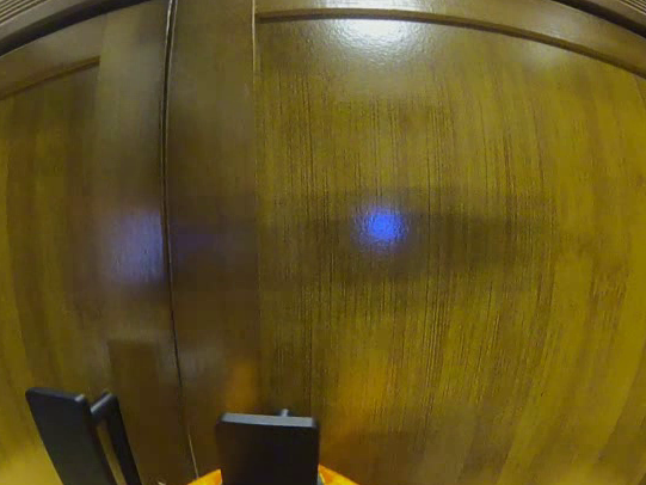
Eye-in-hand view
Q: Find the distance between the point at (431,208) and the point at (584,350). (in centimeters) A rough figure will do. Answer in JSON.
A: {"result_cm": 9}
Q: Find the distance between the point at (300,349) and the point at (62,239). (in centimeters) A rough figure will do. Answer in JSON.
A: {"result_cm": 10}
Q: Find the distance between the point at (274,439) and the point at (147,381). (in centimeters) A rough figure will do. Answer in JSON.
A: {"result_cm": 5}
Q: For my depth test, please say which of the point at (274,439) and the point at (300,349) is the farther object. Answer in JSON.
A: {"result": "point at (300,349)"}
Q: Where along the depth axis is the point at (147,381), counting from the camera? (in centimeters) A rough figure will do. Answer in JSON.
A: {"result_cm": 12}
Q: Give the depth of the point at (190,364) relative to the camera. (in centimeters) A rough figure will do. Answer in JSON.
A: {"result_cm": 12}
